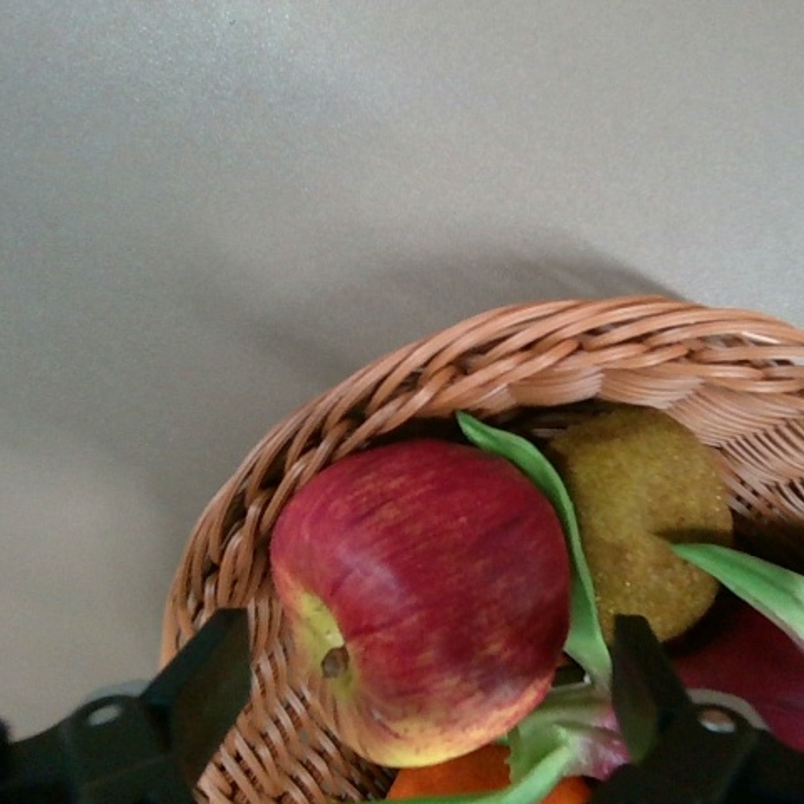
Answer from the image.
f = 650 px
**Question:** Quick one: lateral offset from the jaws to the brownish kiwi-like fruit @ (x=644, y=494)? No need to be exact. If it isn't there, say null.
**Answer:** 6 centimetres right

